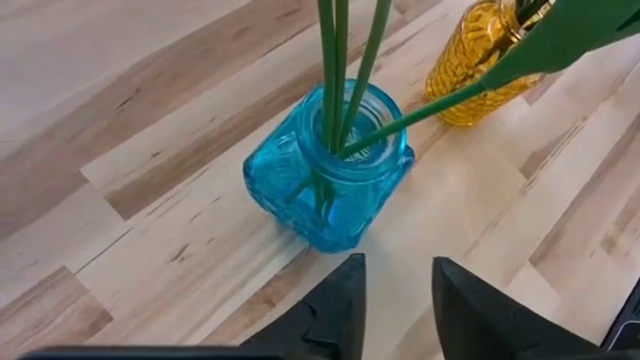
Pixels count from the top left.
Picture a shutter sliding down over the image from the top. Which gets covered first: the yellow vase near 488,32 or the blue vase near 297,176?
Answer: the yellow vase
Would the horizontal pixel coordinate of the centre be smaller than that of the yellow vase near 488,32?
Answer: yes
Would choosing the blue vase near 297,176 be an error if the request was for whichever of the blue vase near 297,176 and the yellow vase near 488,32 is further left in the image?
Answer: no
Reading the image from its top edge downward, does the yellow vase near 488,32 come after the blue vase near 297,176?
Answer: no
